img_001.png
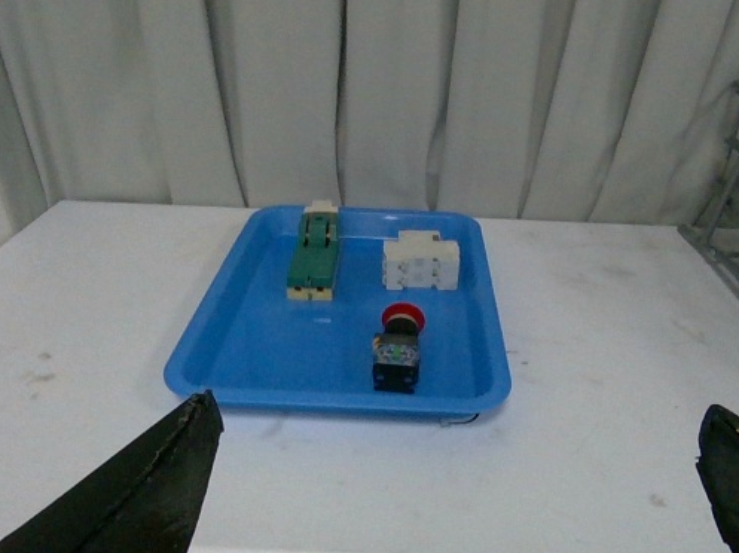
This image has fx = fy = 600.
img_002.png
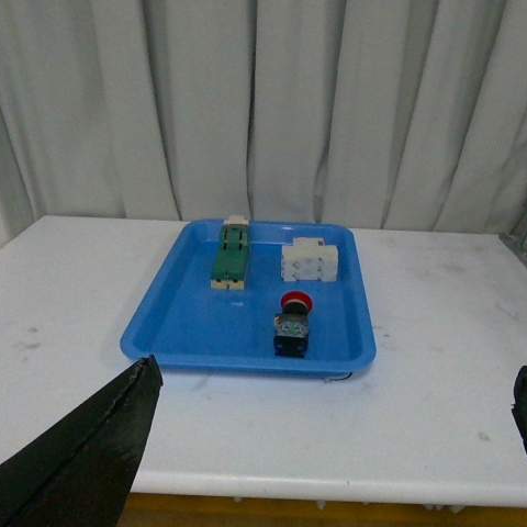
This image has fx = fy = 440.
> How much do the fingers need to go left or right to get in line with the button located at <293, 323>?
Left 0.5 centimetres
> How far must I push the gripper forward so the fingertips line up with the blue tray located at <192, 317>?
35.3 centimetres
